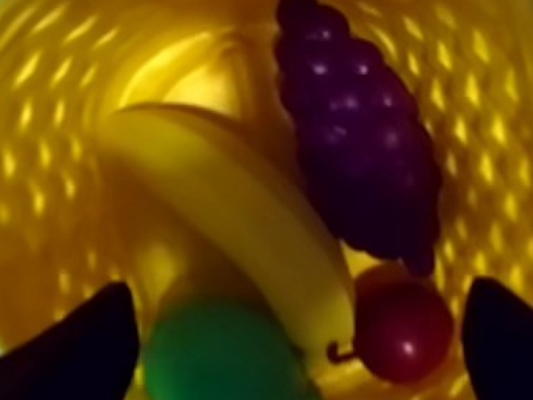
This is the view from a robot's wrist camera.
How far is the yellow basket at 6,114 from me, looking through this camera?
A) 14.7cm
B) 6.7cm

A) 14.7cm

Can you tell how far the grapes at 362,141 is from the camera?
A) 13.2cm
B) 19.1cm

B) 19.1cm

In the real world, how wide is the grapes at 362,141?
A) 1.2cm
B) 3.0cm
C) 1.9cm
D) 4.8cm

D) 4.8cm

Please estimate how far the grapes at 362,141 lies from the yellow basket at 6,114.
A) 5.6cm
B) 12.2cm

B) 12.2cm

